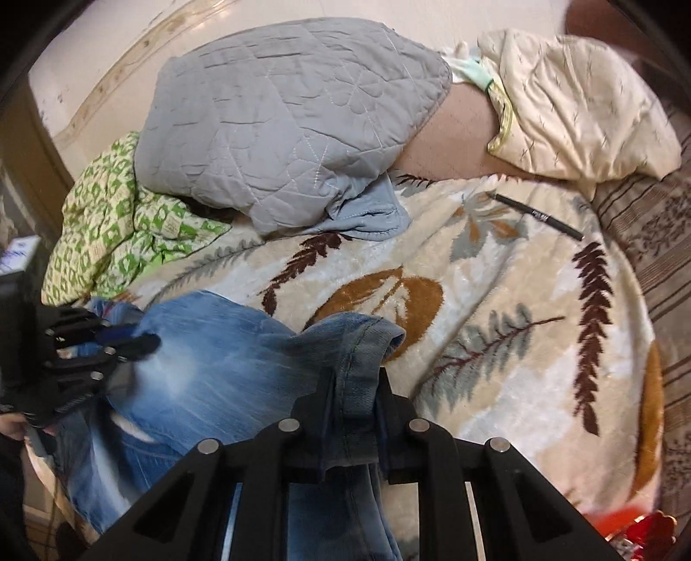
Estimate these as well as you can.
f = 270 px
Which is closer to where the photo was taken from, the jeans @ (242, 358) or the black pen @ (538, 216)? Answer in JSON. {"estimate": "jeans"}
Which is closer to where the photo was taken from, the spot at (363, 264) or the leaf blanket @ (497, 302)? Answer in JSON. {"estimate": "leaf blanket @ (497, 302)"}
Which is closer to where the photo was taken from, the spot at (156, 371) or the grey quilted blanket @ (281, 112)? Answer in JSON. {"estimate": "spot at (156, 371)"}
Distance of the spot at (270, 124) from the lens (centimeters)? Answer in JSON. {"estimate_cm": 26.9}
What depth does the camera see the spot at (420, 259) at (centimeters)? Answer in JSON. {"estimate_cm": 28.0}
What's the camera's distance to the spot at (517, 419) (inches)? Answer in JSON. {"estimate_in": 6.6}
